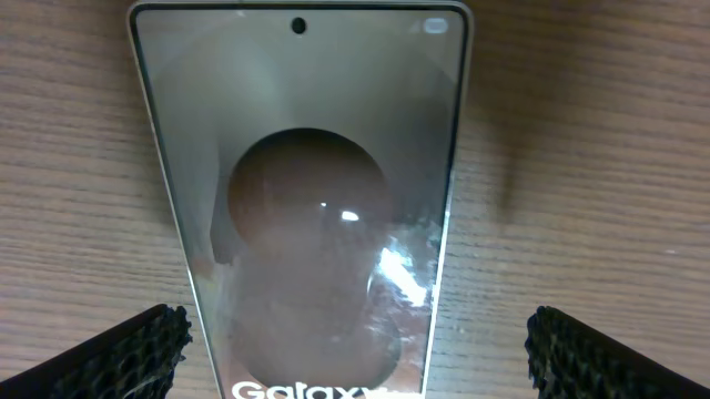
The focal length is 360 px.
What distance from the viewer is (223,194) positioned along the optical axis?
100 millimetres

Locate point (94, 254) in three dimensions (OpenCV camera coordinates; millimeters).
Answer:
(-87, 18, 118)

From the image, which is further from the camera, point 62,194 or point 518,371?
point 518,371

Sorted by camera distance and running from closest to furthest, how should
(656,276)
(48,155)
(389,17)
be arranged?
1. (389,17)
2. (48,155)
3. (656,276)

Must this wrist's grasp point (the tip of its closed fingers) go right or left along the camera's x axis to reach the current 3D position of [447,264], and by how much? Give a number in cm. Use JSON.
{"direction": "right", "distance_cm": 3.1}

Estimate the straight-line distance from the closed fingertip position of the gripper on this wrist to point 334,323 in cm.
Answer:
2.7

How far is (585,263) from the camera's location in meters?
0.12

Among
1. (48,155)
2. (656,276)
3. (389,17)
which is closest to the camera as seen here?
(389,17)

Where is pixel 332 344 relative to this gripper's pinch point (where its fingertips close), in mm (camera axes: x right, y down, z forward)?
(-8, 16, 29)

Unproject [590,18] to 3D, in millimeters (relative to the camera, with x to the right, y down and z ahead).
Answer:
(60, -47, 92)

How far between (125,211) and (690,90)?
0.17 meters

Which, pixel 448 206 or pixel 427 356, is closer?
pixel 448 206

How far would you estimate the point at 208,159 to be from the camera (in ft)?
0.31

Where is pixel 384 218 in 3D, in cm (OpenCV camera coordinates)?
(0.8, 0.5, 10.4)

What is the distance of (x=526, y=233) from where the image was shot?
117mm

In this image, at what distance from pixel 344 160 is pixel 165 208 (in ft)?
0.20

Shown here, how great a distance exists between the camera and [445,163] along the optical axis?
0.317 feet

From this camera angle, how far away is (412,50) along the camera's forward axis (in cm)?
8.5

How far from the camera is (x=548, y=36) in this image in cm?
9.3

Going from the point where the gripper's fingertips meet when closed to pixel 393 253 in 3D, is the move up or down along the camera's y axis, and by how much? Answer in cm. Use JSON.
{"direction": "up", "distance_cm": 1.8}

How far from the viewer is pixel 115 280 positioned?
123mm

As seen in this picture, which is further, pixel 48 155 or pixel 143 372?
pixel 48 155

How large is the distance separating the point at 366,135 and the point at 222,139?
0.04 meters

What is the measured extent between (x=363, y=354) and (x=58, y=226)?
0.355ft

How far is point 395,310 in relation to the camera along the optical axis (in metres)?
0.12

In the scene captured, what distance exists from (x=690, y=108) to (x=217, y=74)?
13.0cm
